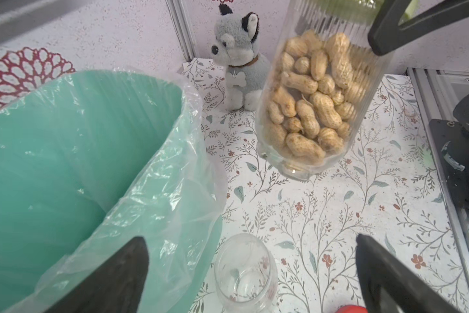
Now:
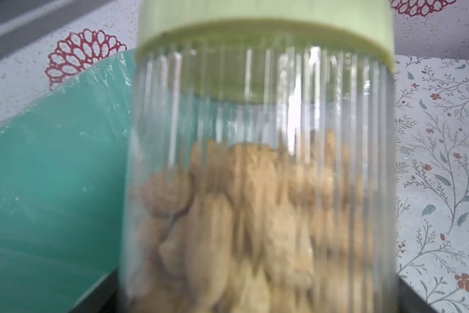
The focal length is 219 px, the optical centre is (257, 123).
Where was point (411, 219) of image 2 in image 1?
[336, 204]
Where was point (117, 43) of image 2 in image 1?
[62, 60]
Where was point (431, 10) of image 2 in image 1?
hidden
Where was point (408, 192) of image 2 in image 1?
[334, 182]
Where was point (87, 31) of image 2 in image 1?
[27, 49]
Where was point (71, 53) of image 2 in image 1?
[9, 71]
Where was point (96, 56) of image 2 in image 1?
[38, 74]
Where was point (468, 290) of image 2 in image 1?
hidden
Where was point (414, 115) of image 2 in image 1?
hidden
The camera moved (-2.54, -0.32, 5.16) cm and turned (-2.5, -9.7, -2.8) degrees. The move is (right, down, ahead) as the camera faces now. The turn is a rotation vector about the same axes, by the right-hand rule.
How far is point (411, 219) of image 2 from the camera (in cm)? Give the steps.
In image 1: (336, 204)
Lens distortion: small, but non-square pixels can throw off triangulation
Depth: about 32.1 cm
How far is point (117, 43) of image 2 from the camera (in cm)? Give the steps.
In image 1: (62, 60)
Lens distortion: small
Without the rotation = (62, 60) rotated by (2.5, 9.7, 2.8) degrees = (121, 50)
Parallax in y = 50 - 43 = 7 px, too small to triangulate
Depth: about 47.7 cm
